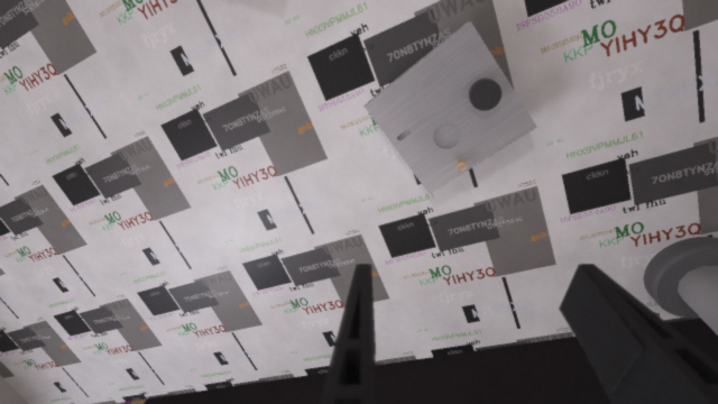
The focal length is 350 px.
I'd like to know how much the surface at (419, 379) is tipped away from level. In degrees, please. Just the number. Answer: 90
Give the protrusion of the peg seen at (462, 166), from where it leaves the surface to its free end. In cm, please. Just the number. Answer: 1.2
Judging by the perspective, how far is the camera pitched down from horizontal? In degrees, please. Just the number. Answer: 64
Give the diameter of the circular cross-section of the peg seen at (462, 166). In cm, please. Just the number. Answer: 0.8
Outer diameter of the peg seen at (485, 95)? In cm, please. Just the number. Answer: 2.5
